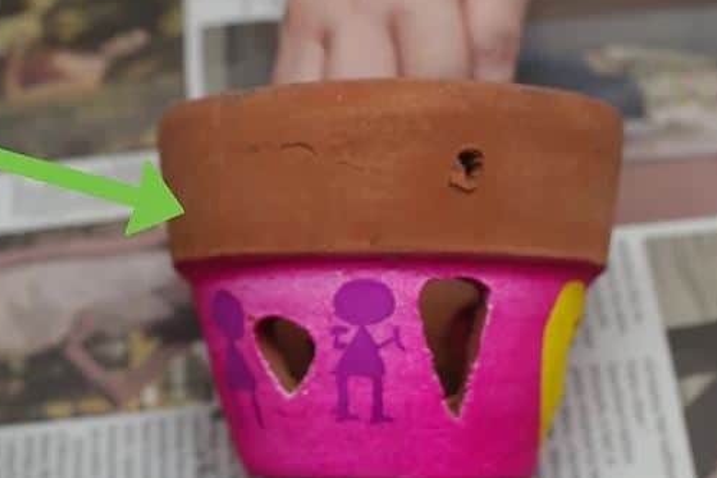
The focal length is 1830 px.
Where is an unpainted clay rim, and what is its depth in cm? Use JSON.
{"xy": [413, 118], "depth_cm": 44.8}
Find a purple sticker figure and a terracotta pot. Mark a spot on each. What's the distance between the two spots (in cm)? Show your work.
Purple sticker figure: pixel (362, 343), depth ≈ 46.5 cm
Terracotta pot: pixel (389, 267), depth ≈ 45.8 cm
Difference across the image ≈ 2.0 cm
Depth difference = 46.5 − 45.8 = 0.7 cm
Distance = √(difference across the image² + depth difference²) = √(2.0² + 0.7²) = 2.1 cm
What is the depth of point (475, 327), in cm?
47.3
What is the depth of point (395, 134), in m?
0.449
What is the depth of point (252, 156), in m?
0.460
